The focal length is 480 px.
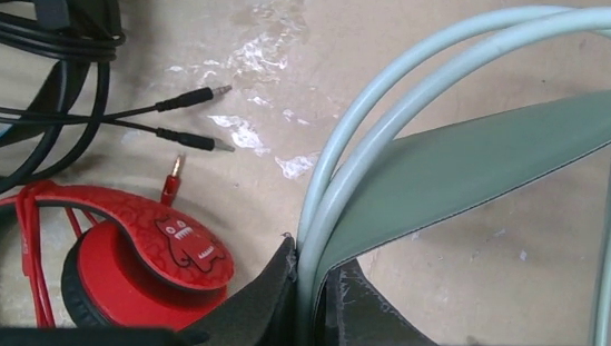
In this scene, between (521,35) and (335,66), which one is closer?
(521,35)

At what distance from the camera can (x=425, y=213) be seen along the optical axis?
0.377 feet

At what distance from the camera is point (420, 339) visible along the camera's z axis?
7.9 cm

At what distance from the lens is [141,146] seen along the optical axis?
313 mm

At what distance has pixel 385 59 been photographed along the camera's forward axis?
0.291 meters

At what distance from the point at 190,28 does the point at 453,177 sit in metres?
0.229

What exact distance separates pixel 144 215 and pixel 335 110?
0.414 feet

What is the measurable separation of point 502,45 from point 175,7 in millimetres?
235

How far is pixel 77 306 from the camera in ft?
0.794

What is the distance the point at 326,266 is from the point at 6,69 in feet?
0.954

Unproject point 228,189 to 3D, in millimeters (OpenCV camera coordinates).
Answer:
(-48, 11, 311)

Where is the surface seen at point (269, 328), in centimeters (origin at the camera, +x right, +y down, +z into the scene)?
(-0.6, 2.7, 8.4)

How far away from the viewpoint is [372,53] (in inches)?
11.48

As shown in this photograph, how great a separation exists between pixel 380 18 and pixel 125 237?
191 millimetres

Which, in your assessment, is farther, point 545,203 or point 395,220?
point 545,203

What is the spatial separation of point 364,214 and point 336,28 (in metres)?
0.199

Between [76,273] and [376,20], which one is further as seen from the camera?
[376,20]

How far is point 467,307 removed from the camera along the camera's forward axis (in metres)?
0.306

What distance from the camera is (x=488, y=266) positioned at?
30.2cm

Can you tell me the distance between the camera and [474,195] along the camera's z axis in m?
0.116

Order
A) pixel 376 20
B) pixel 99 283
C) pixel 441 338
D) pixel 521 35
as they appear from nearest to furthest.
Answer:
pixel 521 35 → pixel 99 283 → pixel 376 20 → pixel 441 338

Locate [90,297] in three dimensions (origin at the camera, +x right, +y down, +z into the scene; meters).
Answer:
(-0.101, 0.059, 0.237)

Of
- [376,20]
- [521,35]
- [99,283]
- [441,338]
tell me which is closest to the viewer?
[521,35]
